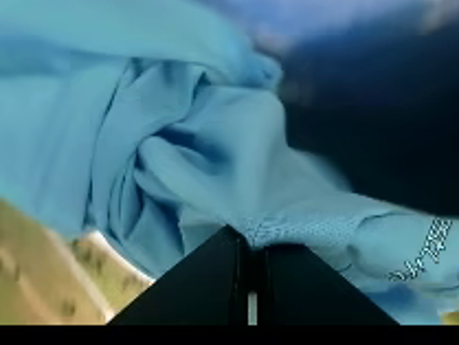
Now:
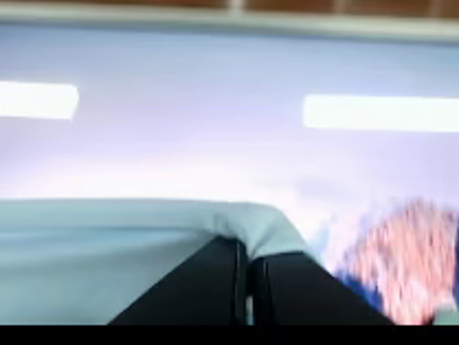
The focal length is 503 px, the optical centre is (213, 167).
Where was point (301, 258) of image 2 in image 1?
on the gripper
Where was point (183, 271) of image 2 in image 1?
on the gripper
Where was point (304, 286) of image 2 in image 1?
on the gripper
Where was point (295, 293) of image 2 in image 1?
on the gripper
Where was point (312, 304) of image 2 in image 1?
on the gripper
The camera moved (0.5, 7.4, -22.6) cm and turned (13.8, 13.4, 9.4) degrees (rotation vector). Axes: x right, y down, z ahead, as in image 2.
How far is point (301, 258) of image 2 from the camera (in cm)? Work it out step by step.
Match in image 1: it moves with the camera, so can't triangulate
Depth by eye ≈ 13.9 cm
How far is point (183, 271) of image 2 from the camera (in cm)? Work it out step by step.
Match in image 1: it moves with the camera, so can't triangulate
Depth by eye ≈ 12.7 cm
